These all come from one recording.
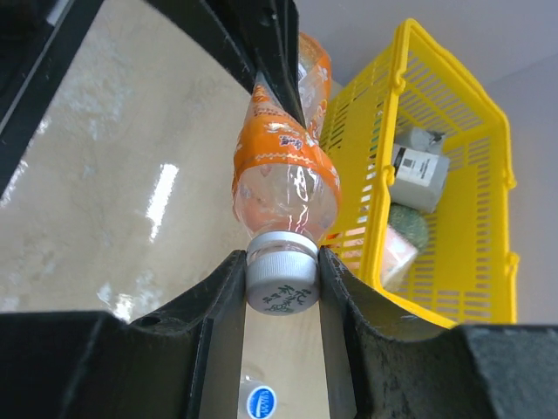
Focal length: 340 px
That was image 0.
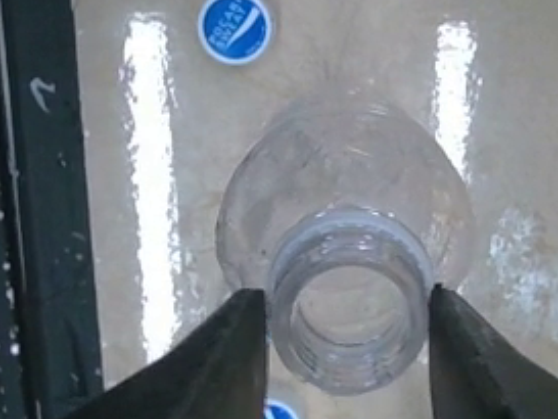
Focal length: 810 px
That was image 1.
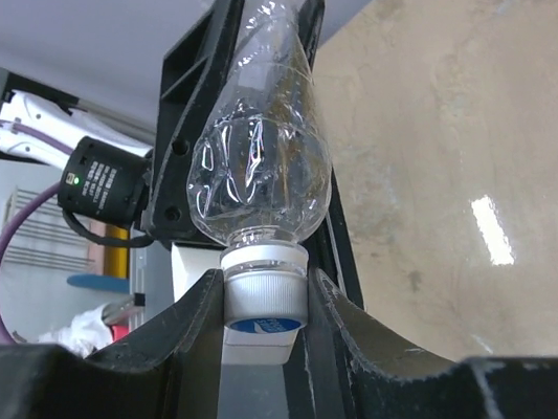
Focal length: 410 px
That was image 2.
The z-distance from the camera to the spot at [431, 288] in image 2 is 432 millimetres.
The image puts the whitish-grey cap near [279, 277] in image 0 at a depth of 125 millimetres.
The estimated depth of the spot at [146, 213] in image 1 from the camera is 350 millimetres.
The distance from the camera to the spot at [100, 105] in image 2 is 761 millimetres.
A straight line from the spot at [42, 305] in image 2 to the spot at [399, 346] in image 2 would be 2306 millimetres long.
